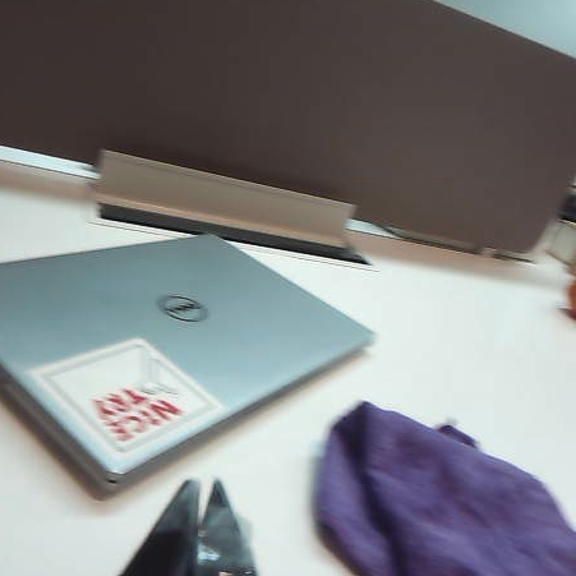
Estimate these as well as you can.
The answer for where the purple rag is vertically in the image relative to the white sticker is down.
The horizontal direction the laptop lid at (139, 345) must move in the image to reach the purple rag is right.
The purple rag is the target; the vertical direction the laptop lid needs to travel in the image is down.
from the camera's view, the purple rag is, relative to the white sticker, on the right.
